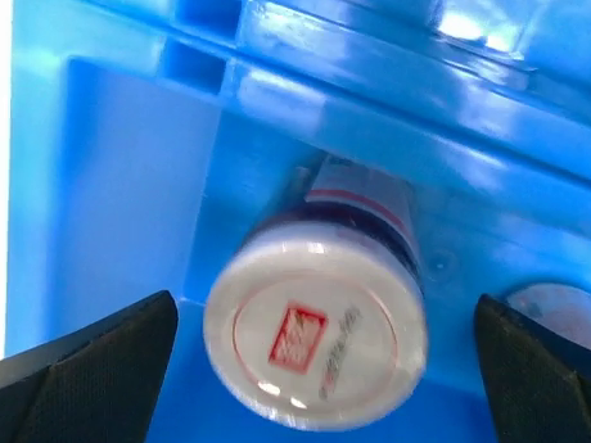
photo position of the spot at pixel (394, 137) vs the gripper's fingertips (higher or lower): Higher.
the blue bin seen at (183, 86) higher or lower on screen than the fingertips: Higher.
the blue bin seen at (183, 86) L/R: Left.
